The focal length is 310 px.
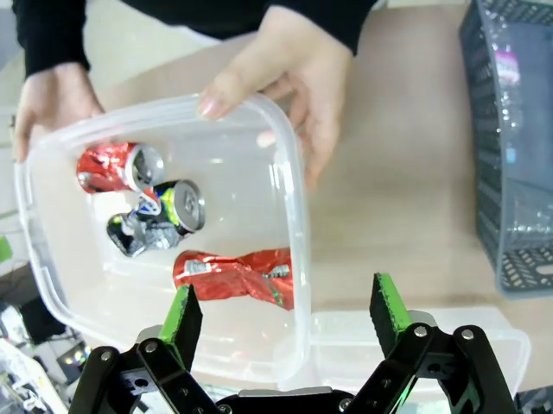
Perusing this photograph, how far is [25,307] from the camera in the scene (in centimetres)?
121.5

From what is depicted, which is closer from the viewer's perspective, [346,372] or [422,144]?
[422,144]

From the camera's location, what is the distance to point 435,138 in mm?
334

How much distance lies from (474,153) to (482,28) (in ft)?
0.55

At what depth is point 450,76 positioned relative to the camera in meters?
0.31

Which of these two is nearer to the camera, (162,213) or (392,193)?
(162,213)

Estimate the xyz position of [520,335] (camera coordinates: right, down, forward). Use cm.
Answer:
(28.0, 14.1, 26.3)

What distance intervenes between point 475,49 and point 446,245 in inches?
9.42

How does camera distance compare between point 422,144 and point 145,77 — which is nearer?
point 422,144

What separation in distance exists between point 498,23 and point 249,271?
1.338ft

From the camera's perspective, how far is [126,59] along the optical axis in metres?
1.51

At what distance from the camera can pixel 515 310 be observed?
34.4 centimetres

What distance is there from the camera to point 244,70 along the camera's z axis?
177mm

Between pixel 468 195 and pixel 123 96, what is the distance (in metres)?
0.54

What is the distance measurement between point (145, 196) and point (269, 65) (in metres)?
0.17

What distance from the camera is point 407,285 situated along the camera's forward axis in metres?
0.39

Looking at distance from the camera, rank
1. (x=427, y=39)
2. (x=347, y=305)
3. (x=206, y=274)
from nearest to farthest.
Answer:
(x=206, y=274) → (x=427, y=39) → (x=347, y=305)

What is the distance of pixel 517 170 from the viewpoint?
30.3cm

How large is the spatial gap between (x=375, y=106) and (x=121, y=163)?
28.8 centimetres

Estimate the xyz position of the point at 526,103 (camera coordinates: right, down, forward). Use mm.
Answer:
(305, -134, 279)

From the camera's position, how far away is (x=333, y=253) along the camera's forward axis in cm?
41.3

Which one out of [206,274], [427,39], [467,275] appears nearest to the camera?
[206,274]

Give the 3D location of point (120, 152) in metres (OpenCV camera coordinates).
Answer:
(-0.150, -0.058, 0.271)
